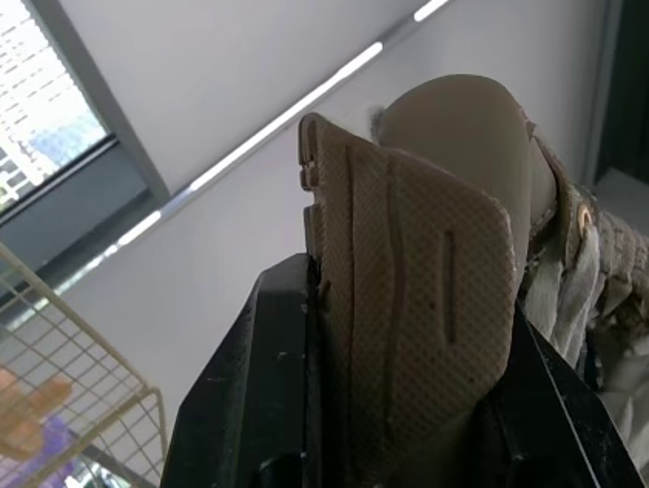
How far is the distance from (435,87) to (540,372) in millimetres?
43

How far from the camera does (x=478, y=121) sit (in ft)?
0.266

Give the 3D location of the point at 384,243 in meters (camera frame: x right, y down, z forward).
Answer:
(0.006, 0.000, 0.064)

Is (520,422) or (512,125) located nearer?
(520,422)

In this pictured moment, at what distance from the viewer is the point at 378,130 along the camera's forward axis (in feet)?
0.272

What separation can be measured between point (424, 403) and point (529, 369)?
12mm

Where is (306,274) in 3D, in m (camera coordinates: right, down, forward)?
(-0.002, 0.004, 0.081)

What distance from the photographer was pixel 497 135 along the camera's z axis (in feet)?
0.262

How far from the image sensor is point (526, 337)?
0.237 ft

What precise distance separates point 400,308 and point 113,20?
3.071 feet

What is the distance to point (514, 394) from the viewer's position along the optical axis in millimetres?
64

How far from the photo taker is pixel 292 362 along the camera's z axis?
64mm

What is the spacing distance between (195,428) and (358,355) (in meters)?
0.019

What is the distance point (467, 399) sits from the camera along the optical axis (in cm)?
6.4

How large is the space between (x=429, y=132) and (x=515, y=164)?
1.2 centimetres

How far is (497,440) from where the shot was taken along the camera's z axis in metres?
0.061

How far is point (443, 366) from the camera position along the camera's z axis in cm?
6.4

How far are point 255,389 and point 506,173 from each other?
4.0 centimetres

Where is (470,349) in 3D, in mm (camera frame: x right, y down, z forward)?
(15, 11, 63)
